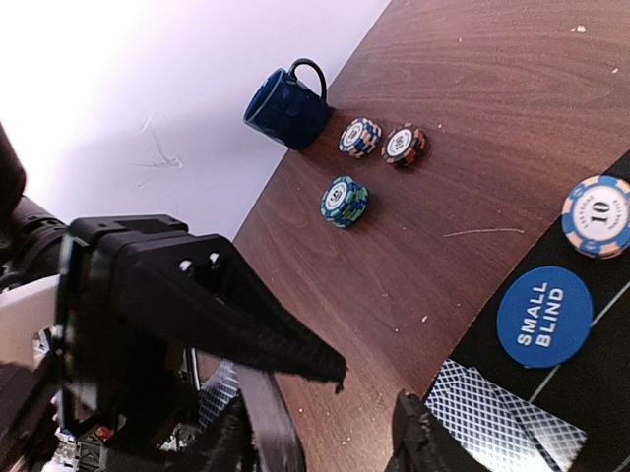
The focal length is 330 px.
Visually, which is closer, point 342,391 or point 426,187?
point 342,391

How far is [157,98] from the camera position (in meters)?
0.450

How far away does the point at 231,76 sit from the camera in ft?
1.539

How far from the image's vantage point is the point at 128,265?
0.089m

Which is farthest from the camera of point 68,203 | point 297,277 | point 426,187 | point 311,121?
point 68,203

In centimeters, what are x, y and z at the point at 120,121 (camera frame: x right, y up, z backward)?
(-31.7, 17.8, -44.6)

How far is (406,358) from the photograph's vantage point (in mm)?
187

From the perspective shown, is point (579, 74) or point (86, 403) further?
point (579, 74)

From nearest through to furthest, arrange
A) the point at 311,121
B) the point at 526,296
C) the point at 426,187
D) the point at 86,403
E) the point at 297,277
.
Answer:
the point at 86,403, the point at 526,296, the point at 426,187, the point at 297,277, the point at 311,121

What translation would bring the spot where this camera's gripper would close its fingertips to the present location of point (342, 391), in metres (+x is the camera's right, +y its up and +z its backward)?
(0.014, -0.055, -0.120)

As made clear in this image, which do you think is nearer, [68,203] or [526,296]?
[526,296]

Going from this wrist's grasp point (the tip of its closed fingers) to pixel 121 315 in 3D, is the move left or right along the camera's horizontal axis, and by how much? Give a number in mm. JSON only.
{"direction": "left", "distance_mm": 65}

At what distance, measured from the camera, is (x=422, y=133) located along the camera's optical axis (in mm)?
261

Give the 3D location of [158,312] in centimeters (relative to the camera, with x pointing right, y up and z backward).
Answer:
(-4.9, -2.4, -9.2)

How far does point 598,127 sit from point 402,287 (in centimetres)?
16.1

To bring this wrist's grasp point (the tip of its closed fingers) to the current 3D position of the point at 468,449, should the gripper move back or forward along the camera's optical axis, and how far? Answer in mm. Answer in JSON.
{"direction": "back", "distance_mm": 32}

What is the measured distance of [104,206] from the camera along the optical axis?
49.7 cm

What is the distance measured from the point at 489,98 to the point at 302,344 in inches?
8.54

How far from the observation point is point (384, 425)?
17.5 centimetres

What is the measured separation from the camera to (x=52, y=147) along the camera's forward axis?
1.374 feet

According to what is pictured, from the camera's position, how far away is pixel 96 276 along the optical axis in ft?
0.295

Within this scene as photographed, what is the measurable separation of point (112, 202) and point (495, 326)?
575mm

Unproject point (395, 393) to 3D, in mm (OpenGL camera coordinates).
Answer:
(45, -96, -182)

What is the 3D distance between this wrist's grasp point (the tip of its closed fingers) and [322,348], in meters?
0.032

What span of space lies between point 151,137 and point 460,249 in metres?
0.483

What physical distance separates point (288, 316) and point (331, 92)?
408 mm
